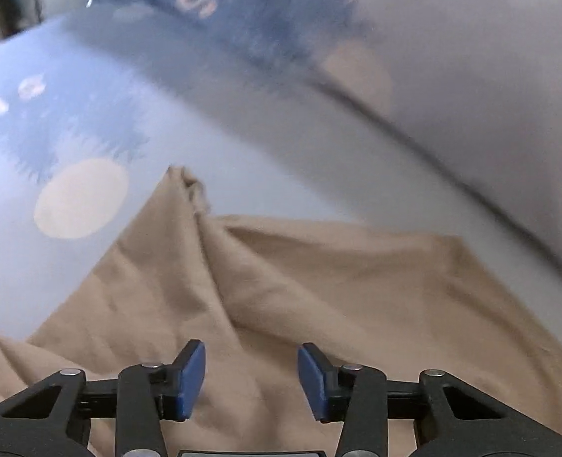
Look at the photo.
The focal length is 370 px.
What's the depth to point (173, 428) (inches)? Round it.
Approx. 6 inches
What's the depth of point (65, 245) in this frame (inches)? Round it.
Approx. 9 inches
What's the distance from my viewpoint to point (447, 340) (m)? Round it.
Approx. 0.19 metres
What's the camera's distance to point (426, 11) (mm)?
Approx. 219 millimetres
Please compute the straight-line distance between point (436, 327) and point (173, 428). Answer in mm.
Approx. 147 millimetres
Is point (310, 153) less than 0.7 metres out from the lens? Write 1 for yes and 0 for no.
1
